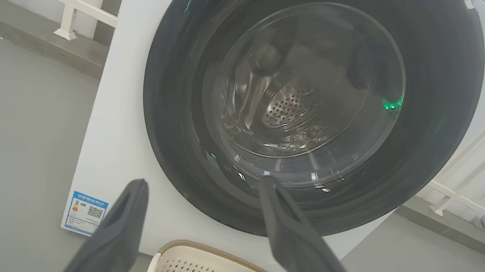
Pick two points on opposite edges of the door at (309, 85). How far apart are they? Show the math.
Real size: about 45.3 cm
Edge pixels: (144, 85), (481, 85)
Apparent size = 481 - 144 = 337 px
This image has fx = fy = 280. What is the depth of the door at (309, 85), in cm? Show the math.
Distance from the camera = focal length * real size / apparent size = 280 * 45.3 / 337 = 37.6 cm
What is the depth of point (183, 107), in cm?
41.2
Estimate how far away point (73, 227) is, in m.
0.573
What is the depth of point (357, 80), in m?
0.433
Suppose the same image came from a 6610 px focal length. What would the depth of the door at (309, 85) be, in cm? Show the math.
Distance from the camera = focal length * real size / apparent size = 6610 * 45.3 / 337 = 888.5 cm
